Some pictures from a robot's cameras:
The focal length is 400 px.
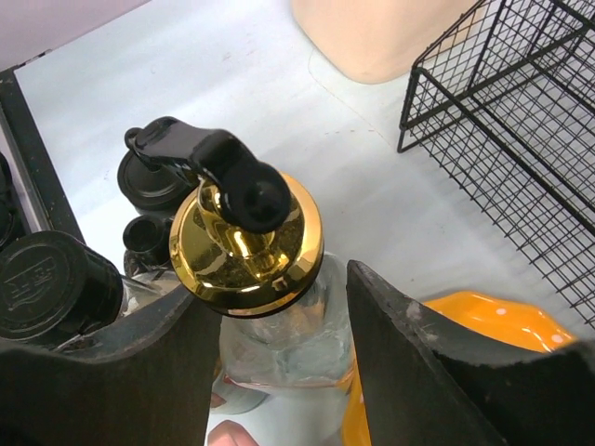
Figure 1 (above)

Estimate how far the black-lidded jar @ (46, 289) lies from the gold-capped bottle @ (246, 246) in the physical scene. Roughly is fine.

about 6 cm

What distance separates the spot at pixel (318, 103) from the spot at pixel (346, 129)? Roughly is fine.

about 5 cm

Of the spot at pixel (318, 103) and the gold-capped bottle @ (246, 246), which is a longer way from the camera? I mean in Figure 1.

the spot at pixel (318, 103)

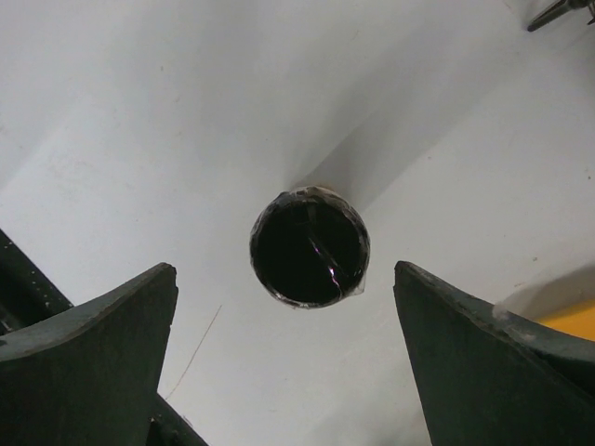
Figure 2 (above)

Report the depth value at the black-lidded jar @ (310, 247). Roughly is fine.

about 13 cm

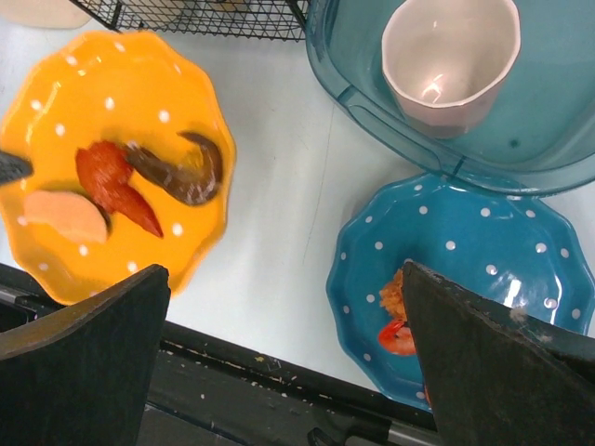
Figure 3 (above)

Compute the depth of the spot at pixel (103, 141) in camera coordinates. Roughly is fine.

about 27 cm

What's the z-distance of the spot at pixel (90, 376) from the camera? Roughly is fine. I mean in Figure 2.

about 8 cm

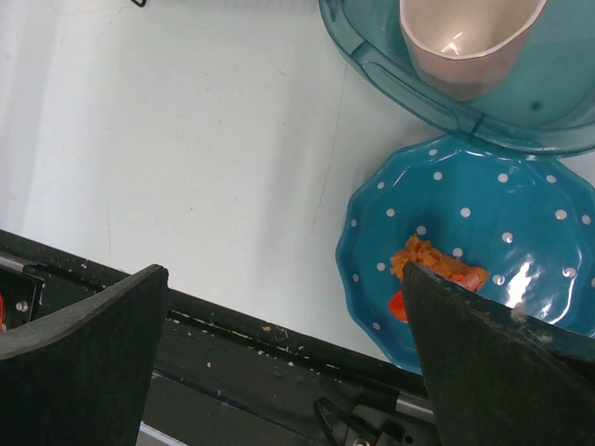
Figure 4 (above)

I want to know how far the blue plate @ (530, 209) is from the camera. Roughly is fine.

about 31 cm

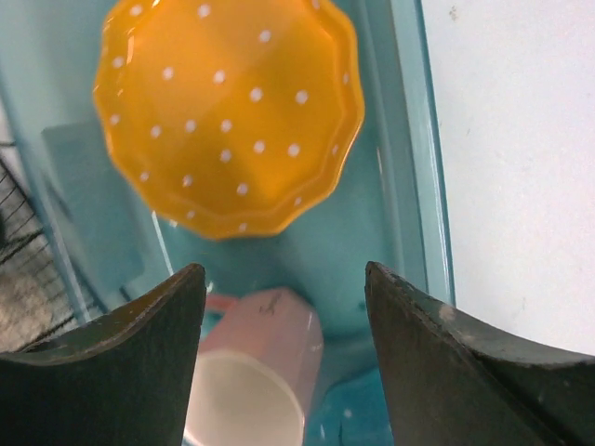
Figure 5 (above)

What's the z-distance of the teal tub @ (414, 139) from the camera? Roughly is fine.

about 28 cm

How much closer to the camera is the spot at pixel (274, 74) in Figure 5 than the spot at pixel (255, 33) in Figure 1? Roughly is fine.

23 cm

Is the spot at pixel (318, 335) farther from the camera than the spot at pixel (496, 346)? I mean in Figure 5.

yes

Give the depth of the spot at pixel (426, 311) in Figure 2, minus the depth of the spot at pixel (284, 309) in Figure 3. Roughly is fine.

-27 cm

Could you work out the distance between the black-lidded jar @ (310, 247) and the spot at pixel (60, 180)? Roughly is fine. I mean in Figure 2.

about 19 cm

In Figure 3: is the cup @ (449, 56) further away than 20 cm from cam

yes

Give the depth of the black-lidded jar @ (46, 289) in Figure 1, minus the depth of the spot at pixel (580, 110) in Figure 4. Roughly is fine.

-20 cm

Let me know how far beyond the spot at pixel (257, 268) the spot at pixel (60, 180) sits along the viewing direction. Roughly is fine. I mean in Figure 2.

about 10 cm

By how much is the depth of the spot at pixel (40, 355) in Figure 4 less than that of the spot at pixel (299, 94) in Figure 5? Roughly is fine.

20 cm

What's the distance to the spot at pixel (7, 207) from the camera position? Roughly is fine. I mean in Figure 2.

about 24 cm

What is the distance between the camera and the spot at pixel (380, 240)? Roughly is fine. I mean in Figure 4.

about 35 cm

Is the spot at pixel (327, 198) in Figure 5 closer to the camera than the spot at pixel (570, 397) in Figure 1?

no

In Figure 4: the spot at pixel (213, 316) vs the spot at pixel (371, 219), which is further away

the spot at pixel (213, 316)

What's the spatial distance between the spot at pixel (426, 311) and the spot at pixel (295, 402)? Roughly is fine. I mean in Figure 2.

about 17 cm

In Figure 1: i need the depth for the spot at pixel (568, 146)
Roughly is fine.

about 38 cm

